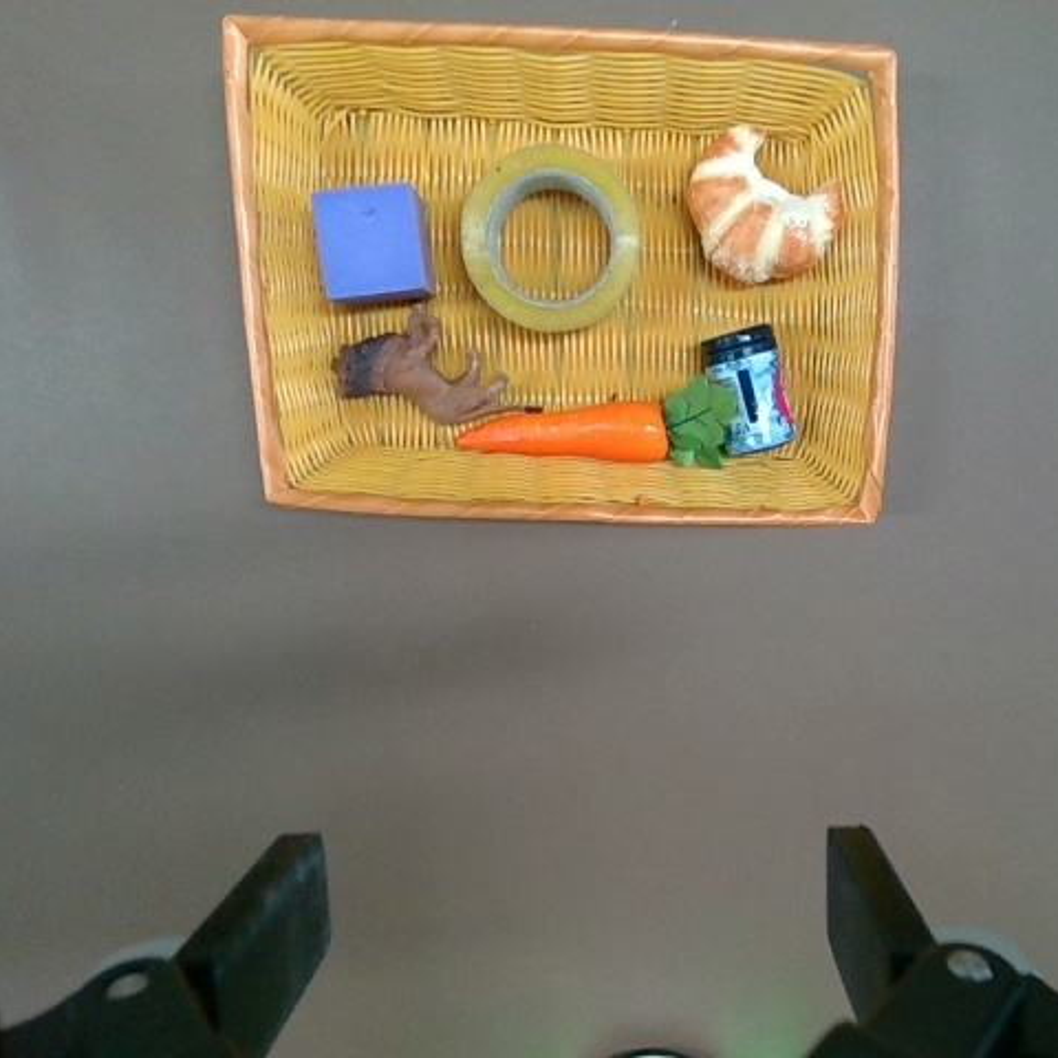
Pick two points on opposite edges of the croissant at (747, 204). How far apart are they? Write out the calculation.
Physical size: about 9.6 cm
Edges: (694, 169), (821, 253)
Size in pixels = sqrt((821 - 694)^2 + (253 - 169)^2) = 152 px
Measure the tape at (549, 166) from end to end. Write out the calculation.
Physical size: about 11.2 cm
Edges: (551, 146), (551, 331)
Size in pixels = 331 - 146 = 185 px
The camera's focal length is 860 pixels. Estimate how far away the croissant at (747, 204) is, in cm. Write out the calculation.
Depth = focal length * physical size / size in pixels = 860 * 9.6 / 152 = 54.3 cm
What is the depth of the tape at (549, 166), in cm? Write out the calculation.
Depth = focal length * physical size / size in pixels = 860 * 11.2 / 185 = 52.1 cm
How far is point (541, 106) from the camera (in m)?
0.539
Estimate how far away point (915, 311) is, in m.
0.588
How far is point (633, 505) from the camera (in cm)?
54.7
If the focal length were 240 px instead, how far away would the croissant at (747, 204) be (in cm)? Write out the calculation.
Depth = focal length * physical size / size in pixels = 240 * 9.6 / 152 = 15.2 cm
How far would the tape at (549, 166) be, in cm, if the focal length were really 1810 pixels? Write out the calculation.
Depth = focal length * physical size / size in pixels = 1810 * 11.2 / 185 = 109.6 cm
